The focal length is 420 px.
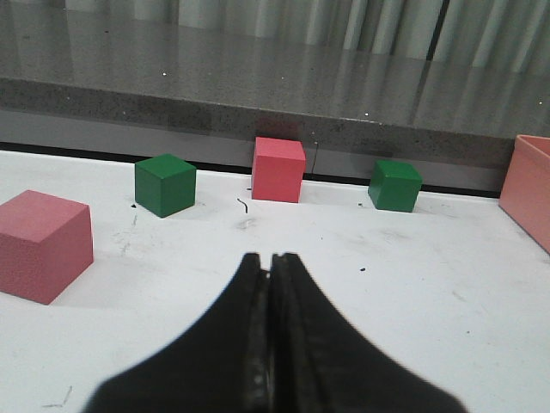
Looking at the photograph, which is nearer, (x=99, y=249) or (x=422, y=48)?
(x=99, y=249)

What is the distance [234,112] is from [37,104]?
24.4cm

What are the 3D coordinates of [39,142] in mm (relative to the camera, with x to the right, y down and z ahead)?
(-310, -59, 557)

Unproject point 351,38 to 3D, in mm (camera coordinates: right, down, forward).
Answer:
(201, -392, 1115)

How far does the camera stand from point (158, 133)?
0.56 metres

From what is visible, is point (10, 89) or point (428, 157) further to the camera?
point (428, 157)

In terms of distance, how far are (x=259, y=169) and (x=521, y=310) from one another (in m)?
0.30

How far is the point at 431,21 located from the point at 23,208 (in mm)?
1081

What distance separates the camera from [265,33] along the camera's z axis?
3.634 ft

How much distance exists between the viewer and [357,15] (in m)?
1.09

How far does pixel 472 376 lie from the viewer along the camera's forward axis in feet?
1.06

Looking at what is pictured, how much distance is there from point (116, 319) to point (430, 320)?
0.864 ft

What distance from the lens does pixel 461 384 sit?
0.32 meters

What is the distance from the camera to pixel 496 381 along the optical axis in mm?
323

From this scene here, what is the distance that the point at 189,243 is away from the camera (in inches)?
16.76

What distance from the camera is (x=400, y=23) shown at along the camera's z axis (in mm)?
1136

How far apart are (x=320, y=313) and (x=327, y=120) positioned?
1.584 feet

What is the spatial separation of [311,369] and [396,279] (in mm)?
377

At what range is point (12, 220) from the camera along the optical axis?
1.052 ft

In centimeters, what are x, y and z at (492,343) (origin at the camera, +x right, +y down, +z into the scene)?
(18.3, 13.2, 35.9)

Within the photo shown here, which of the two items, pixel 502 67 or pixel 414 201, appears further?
pixel 502 67

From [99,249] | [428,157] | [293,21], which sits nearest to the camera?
[99,249]

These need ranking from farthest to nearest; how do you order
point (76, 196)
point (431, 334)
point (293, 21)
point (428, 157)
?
point (293, 21)
point (428, 157)
point (76, 196)
point (431, 334)
